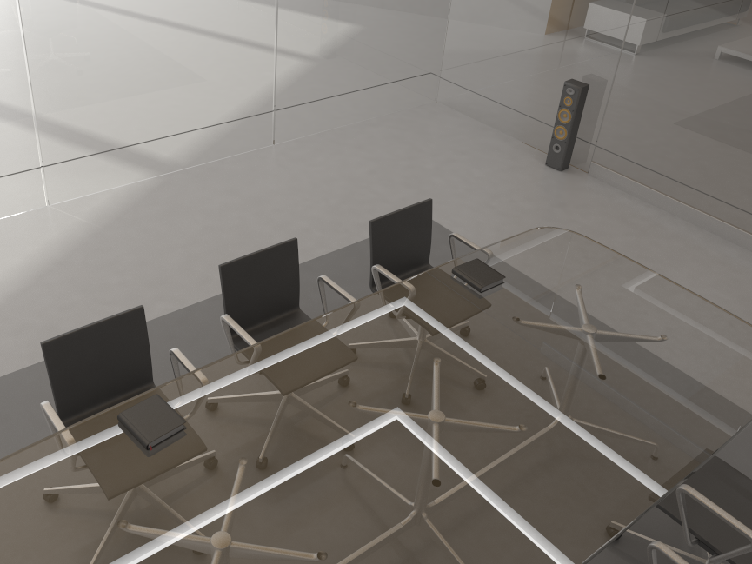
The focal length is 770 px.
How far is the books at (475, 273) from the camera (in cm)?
351.2
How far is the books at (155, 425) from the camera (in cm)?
265.9
